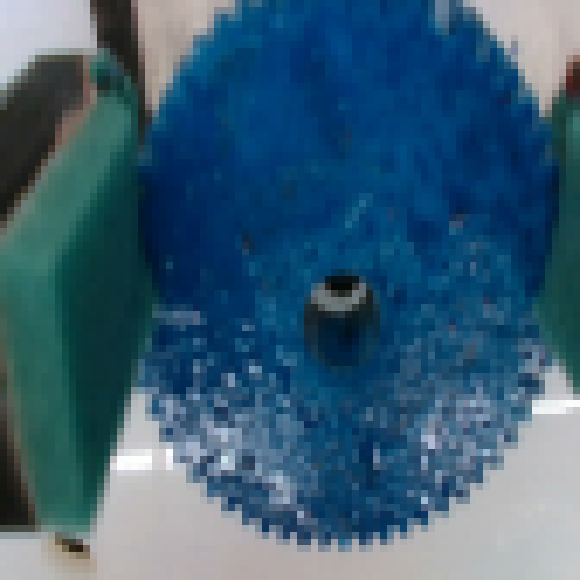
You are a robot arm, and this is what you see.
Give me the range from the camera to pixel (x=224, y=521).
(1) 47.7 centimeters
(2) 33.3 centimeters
(2)

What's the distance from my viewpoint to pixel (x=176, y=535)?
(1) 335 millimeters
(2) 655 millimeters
(1)

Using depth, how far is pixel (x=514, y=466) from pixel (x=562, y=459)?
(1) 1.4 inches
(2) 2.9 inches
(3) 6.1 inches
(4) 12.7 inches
(1)

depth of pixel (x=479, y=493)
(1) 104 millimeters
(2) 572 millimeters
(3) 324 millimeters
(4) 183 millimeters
(3)

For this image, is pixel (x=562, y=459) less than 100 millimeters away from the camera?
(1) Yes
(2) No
(2)

